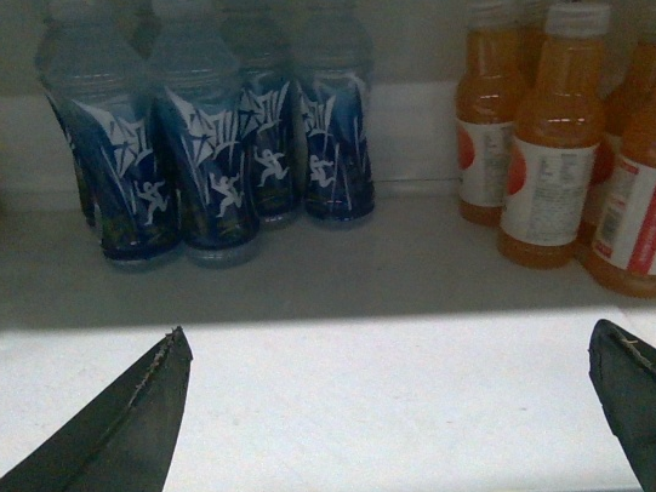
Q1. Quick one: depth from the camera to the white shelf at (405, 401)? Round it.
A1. Approximately 29 centimeters.

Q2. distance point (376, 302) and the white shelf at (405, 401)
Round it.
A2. I'd say 10 centimeters.

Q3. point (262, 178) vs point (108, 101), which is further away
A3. Point (262, 178) is the more distant one.

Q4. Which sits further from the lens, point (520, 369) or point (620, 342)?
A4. Looks like point (520, 369).

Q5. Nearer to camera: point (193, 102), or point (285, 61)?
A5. Point (193, 102) is in front.

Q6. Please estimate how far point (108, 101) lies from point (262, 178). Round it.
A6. Looks like 14 centimeters.

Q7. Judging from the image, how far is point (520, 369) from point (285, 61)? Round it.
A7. Roughly 30 centimeters in a straight line.

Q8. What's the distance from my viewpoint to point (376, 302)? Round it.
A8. It's roughly 38 centimeters from the lens.

